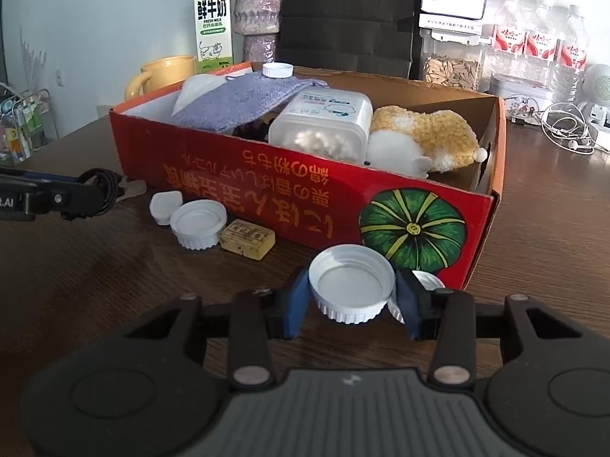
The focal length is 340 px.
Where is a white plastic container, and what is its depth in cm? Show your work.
Location: (328, 123)
Opposite edges: (280, 114), (368, 130)
Apparent span = √((368 − 280)² + (130 − 114)²) = 89 px
Real span ≈ 5.7 cm
Distance from the camera = focal length × real span / apparent span = 340 × 5.7 / 89 = 21.8 cm
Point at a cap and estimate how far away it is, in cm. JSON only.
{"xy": [274, 70], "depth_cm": 30.5}
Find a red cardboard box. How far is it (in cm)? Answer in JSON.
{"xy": [432, 225], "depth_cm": 17.2}
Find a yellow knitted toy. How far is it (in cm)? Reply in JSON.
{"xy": [445, 138], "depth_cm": 27.7}
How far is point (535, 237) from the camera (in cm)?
24.2
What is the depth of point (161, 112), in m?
0.308
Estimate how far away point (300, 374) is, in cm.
5.6
